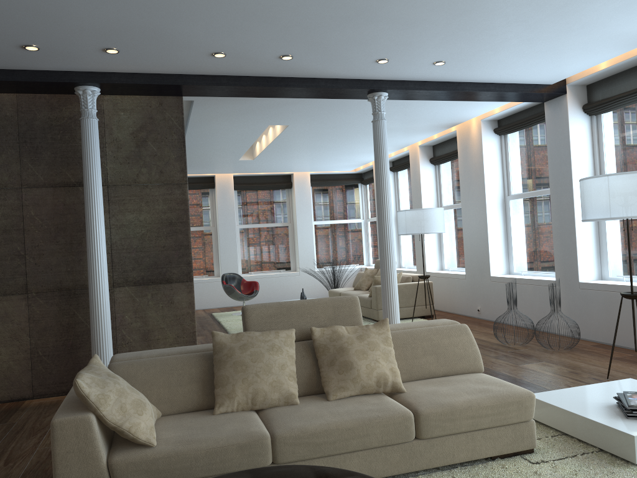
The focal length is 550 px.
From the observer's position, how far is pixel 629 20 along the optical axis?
456cm

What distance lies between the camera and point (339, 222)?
13.6 m

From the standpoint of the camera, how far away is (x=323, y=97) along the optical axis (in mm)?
6004

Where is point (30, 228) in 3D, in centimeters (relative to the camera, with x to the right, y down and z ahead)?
(-274, -10, 524)

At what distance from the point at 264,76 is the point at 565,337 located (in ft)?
14.2

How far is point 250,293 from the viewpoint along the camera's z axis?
11058mm

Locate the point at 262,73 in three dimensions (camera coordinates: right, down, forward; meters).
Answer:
(-0.55, -1.61, 5.37)

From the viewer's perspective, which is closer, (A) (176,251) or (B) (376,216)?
(A) (176,251)

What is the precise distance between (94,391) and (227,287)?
8.05 meters

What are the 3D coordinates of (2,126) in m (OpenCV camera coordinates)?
(-2.98, -1.06, 5.20)

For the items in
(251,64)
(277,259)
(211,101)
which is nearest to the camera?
(251,64)

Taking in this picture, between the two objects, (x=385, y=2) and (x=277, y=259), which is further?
(x=277, y=259)

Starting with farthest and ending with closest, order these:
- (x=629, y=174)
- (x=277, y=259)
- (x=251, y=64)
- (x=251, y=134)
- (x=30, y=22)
1. (x=277, y=259)
2. (x=251, y=134)
3. (x=251, y=64)
4. (x=629, y=174)
5. (x=30, y=22)

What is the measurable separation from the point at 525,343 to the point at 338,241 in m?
7.49

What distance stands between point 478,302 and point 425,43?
4.83m

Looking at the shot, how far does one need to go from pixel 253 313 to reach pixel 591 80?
202 inches

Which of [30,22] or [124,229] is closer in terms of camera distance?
[30,22]

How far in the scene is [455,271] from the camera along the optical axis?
967 cm

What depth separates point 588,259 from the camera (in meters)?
6.51

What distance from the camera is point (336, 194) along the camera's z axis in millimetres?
13644

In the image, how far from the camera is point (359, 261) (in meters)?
13.7

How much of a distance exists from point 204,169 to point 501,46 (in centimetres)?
765

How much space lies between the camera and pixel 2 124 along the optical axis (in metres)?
5.20
